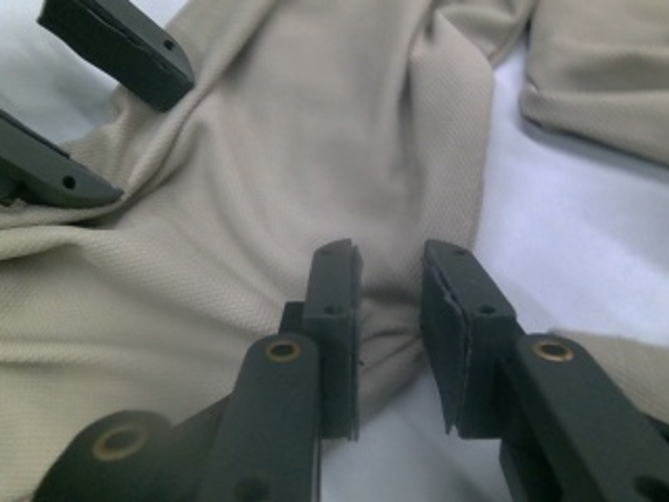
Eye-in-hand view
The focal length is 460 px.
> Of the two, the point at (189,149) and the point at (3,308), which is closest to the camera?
the point at (3,308)
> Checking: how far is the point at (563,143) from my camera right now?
about 13.7 cm
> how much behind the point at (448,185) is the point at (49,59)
about 5.3 cm
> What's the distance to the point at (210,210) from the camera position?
about 11.4 cm
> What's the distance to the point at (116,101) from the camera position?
about 13.6 cm
